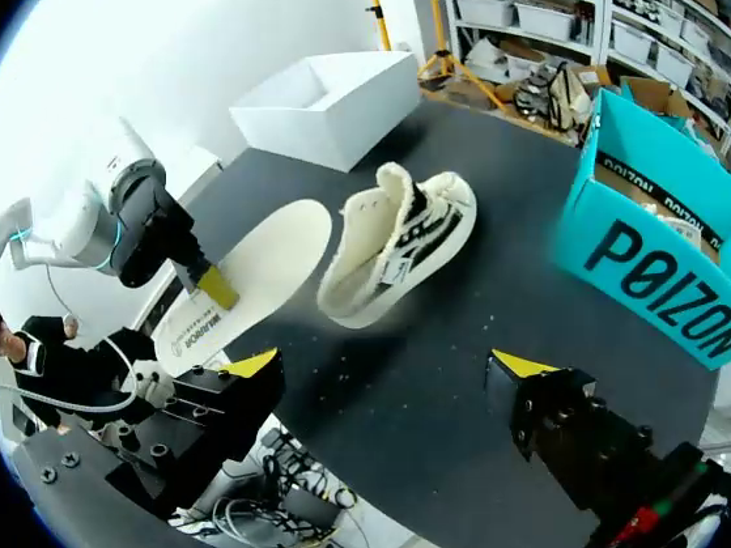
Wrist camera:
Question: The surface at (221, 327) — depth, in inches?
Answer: 9.4 inches

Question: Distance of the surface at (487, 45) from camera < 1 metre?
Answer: No

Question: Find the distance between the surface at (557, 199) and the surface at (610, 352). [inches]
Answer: 10.0 inches

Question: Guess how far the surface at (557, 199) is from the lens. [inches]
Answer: 14.0 inches

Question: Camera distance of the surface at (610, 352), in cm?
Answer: 23.5 centimetres

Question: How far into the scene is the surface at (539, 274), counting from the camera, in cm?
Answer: 31.3 centimetres

